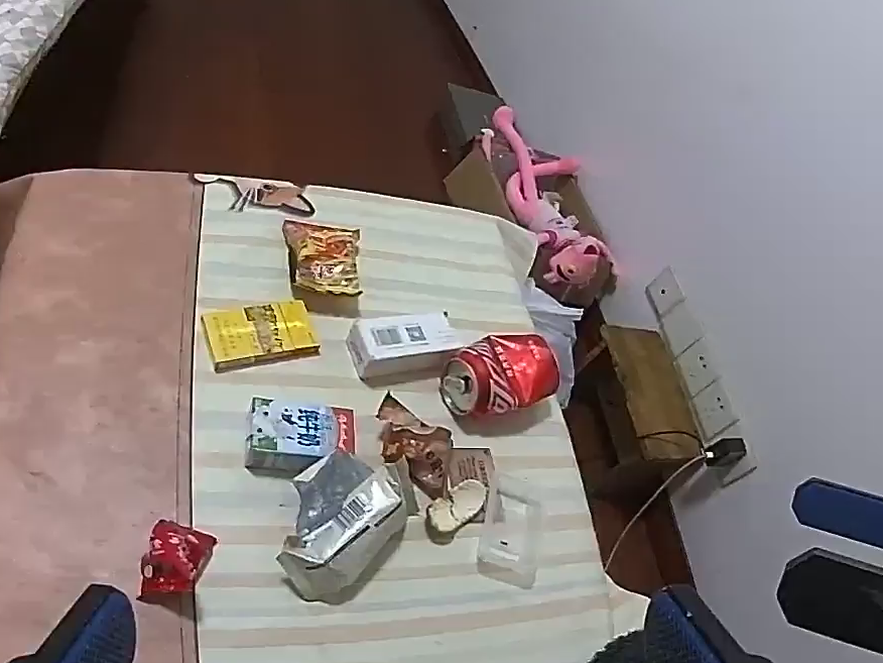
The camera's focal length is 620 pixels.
The vertical direction in the picture that takes the white box at (401, 344) to the crumpled silver bag at (343, 531) is down.
To place the red wrapper at (175, 555) at the white box at (401, 344), the robot would have to move it horizontally to the right in the image.
Sliding the pale peel over to the yellow snack bag at (322, 257) would move it in the image in this vertical direction: up.
Measured against the yellow box at (262, 335), the pale peel falls to the right in the image.
